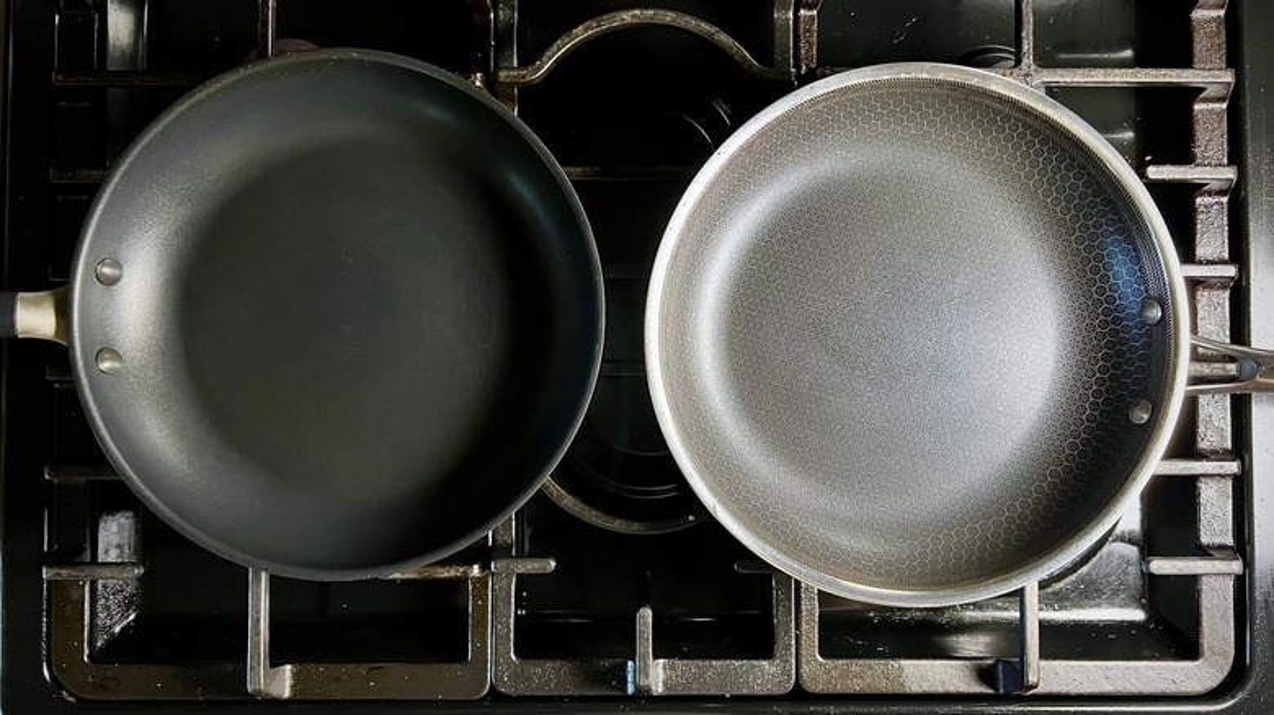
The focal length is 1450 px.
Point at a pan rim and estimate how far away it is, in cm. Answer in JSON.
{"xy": [1173, 356], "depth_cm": 80.4}
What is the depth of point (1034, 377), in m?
0.86
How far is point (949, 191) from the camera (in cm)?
86.7
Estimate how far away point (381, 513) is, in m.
0.86
